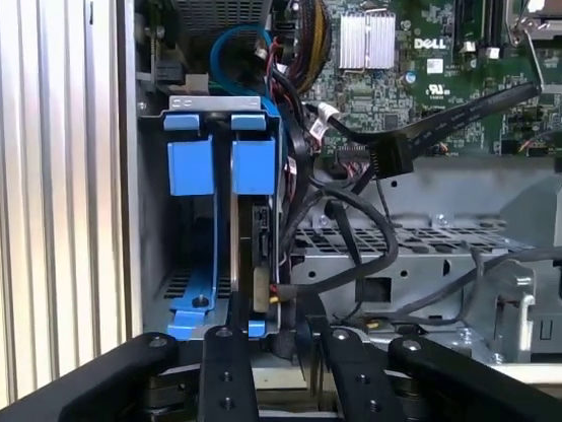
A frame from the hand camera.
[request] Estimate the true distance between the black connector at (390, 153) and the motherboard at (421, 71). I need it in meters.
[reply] 0.23m
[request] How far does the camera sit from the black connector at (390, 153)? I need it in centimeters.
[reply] 14cm
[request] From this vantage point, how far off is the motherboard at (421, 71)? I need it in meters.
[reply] 0.33m
